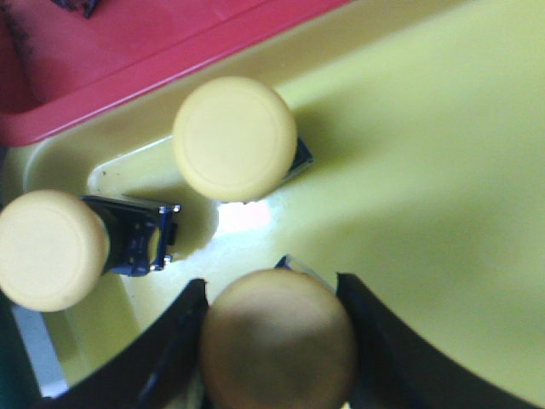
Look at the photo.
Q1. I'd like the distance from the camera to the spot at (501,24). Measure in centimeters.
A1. The camera is 19.0 cm from the spot at (501,24).

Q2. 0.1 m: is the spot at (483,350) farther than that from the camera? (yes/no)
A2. yes

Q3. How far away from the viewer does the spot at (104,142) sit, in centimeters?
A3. Looks like 20.0 cm.

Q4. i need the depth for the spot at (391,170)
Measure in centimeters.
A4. Maybe 19.5 cm.

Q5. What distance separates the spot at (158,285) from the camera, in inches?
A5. About 8.3 in from the camera.

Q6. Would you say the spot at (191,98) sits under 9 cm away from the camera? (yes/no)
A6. no

